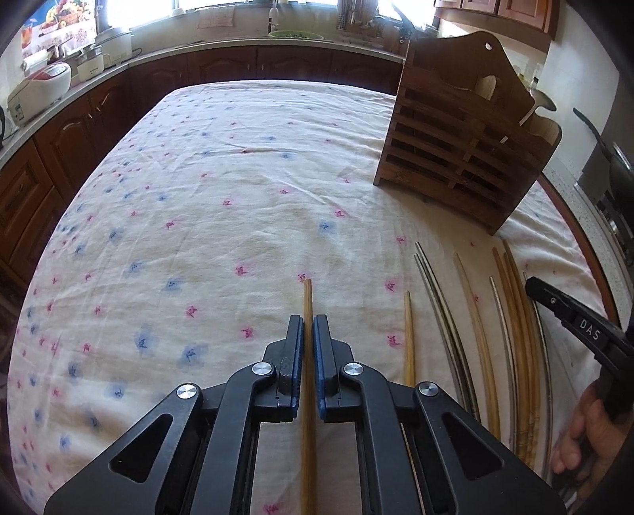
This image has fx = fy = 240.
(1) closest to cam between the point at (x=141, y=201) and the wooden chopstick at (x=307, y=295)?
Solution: The wooden chopstick at (x=307, y=295).
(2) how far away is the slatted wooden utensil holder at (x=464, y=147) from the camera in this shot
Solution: 6 inches.
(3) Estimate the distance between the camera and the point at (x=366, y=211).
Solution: 7 inches.
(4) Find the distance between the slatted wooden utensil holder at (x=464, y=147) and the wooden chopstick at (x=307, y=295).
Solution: 6 inches.
